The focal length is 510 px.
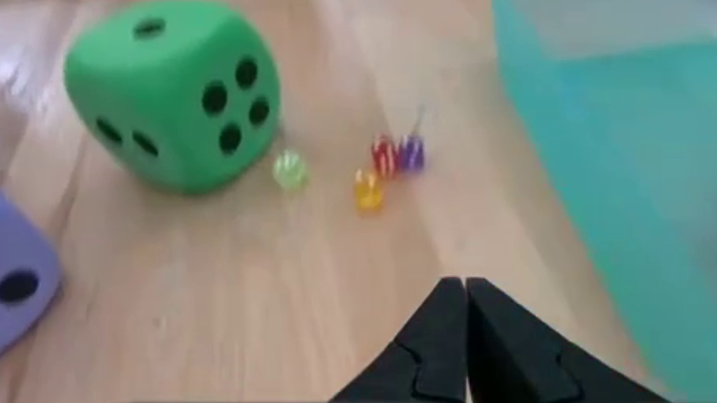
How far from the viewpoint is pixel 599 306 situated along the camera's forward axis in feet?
0.694

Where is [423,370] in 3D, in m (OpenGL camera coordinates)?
(0.008, -0.022, -0.065)

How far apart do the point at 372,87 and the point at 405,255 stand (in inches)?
5.80

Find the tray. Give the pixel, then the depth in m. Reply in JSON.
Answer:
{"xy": [662, 133], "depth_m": 0.280}

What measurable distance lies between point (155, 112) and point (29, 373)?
12.9 cm

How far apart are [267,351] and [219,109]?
12.6 centimetres

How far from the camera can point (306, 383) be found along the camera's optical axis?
212 mm

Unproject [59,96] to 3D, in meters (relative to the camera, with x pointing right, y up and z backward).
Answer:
(-0.216, 0.076, -0.395)

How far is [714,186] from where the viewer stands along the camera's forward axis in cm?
24.6

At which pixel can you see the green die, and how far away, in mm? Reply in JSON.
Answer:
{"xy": [177, 90], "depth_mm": 254}

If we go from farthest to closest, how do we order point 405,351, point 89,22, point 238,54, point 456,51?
1. point 89,22
2. point 456,51
3. point 238,54
4. point 405,351

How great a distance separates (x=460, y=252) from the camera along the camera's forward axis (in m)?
0.245

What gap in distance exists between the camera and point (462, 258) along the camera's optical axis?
24.3cm

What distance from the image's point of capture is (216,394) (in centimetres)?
21.5

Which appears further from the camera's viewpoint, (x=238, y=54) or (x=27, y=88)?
(x=27, y=88)

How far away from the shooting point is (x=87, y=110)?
0.280m

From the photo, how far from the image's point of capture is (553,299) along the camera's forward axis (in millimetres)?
218

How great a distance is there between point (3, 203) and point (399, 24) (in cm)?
29.0

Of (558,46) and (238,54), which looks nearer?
(238,54)
